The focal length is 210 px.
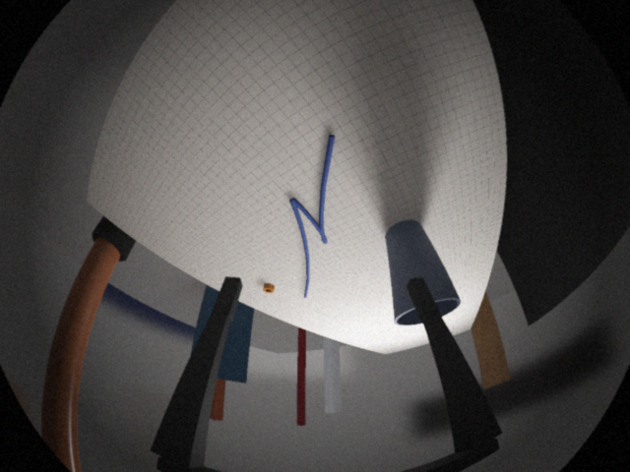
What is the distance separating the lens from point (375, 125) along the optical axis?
158 mm

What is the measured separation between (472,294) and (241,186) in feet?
2.004

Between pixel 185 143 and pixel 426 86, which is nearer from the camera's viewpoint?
pixel 426 86

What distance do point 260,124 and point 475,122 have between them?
20.3cm

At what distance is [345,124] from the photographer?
15.9 centimetres

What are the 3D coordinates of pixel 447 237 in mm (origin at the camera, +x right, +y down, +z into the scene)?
(196, 2, 271)

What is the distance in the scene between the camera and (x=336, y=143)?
0.567 ft

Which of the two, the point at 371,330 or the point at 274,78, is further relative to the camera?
the point at 371,330

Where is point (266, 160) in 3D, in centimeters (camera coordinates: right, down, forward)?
(-4.5, -7.0, 18.5)

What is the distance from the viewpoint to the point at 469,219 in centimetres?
24.2

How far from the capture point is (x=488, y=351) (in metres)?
1.418

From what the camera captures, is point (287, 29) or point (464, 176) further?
point (464, 176)

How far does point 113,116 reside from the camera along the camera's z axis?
4.79 inches

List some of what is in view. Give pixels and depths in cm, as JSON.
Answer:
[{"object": "nut", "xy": [268, 287], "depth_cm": 35.4}, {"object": "cup", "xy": [416, 263], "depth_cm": 19.8}]

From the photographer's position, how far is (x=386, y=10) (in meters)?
0.082

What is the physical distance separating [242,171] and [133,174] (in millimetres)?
147

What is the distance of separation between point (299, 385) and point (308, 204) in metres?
2.516

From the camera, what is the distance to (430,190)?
20.9 cm
